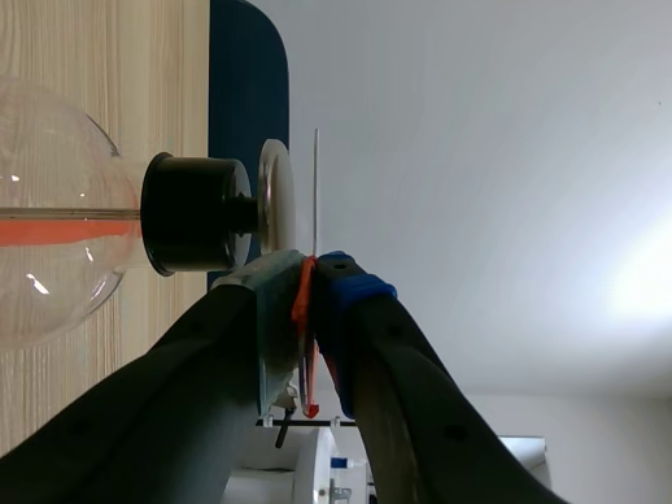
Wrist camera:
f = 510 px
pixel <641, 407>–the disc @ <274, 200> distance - 293 cm
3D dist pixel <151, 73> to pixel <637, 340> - 215 cm
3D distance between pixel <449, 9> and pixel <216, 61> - 61 cm
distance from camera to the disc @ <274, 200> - 15 cm
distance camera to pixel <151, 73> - 41 cm
